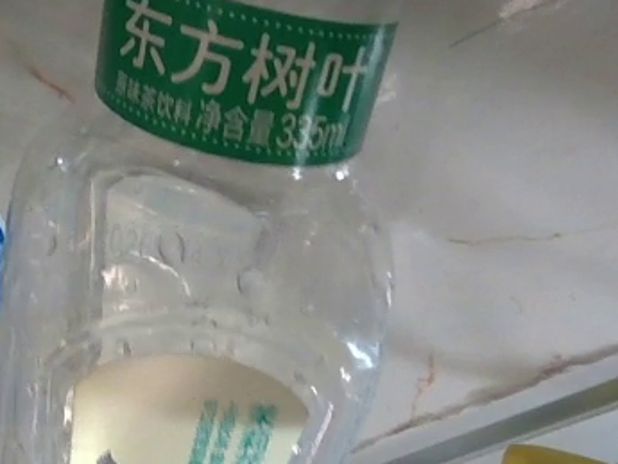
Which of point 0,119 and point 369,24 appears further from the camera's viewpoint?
point 0,119

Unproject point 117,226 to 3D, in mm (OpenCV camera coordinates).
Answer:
(-27, -1, 96)

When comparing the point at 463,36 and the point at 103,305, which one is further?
the point at 463,36

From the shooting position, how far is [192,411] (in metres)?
0.093

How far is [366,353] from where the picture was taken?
159 mm

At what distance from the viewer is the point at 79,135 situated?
132mm

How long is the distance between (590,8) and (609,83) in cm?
1.5

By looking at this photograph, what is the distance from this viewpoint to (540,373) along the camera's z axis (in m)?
0.167

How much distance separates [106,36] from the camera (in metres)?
0.086

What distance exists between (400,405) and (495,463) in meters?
0.030

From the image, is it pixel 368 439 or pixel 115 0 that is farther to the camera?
pixel 368 439

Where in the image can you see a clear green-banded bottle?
[203, 317]

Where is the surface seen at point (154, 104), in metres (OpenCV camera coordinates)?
(-0.019, -0.016, 0.084)

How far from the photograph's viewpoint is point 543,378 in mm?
168

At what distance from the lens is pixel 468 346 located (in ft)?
0.534

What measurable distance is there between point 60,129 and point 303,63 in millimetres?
68

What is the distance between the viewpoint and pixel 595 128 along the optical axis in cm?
13.2

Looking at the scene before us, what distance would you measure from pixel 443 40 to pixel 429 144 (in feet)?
0.065
